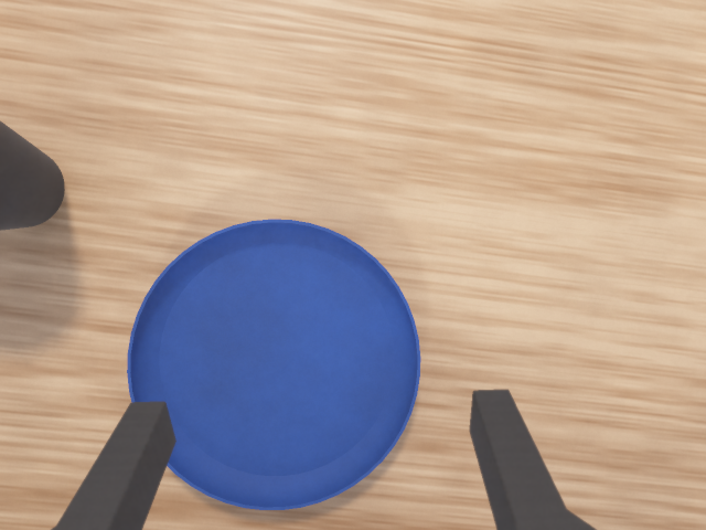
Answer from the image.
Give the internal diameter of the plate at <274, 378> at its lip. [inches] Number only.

5.8

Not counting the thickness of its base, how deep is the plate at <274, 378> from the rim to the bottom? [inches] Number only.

0.6

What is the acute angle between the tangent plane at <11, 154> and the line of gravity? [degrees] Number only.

7

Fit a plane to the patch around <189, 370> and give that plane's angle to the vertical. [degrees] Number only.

90

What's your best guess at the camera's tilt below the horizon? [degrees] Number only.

86

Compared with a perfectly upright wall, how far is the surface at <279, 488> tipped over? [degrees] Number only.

47

